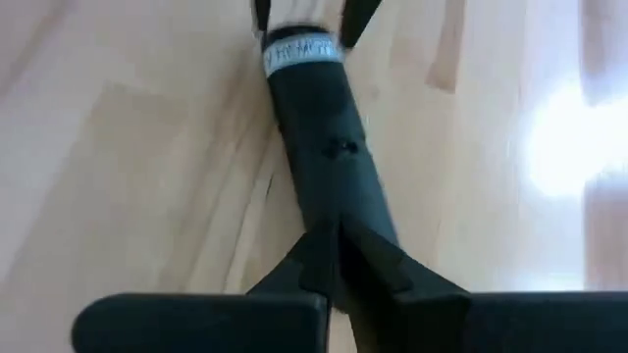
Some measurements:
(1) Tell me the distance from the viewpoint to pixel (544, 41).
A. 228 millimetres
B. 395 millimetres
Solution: A. 228 millimetres
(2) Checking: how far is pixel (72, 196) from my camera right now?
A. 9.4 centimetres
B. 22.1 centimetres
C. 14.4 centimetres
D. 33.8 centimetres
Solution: C. 14.4 centimetres
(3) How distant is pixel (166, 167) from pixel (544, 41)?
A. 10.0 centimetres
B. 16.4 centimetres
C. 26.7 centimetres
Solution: C. 26.7 centimetres
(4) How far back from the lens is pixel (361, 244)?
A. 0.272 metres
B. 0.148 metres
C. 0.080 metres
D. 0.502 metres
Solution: C. 0.080 metres
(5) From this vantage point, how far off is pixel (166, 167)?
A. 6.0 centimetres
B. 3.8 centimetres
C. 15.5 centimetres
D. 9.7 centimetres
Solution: C. 15.5 centimetres
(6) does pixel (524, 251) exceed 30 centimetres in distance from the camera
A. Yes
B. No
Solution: B. No
